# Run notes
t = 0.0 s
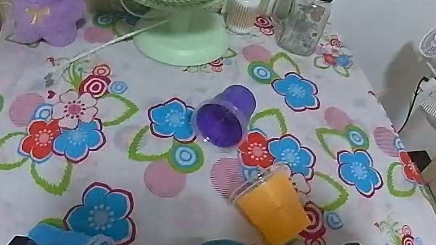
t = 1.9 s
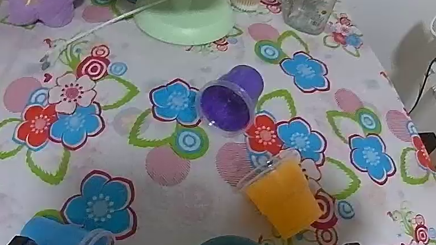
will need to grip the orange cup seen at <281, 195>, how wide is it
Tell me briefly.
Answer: The orange cup seen at <281, 195> is approximately 6.0 centimetres in width.
